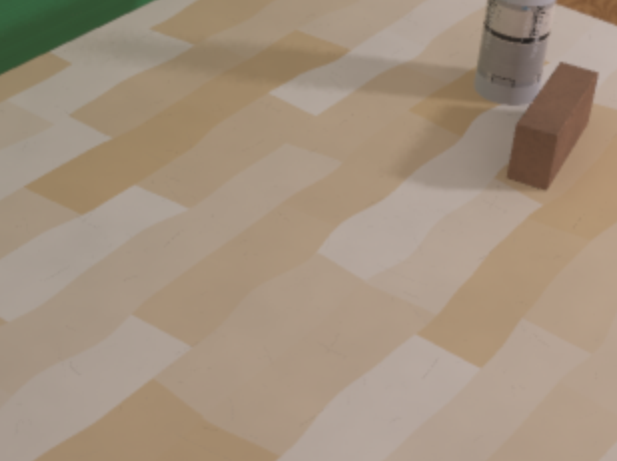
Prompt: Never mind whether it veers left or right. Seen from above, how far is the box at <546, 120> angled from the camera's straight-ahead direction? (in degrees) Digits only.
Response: 23

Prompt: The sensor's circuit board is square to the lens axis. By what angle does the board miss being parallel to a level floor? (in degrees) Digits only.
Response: 54

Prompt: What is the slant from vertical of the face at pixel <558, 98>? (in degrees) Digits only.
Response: 90

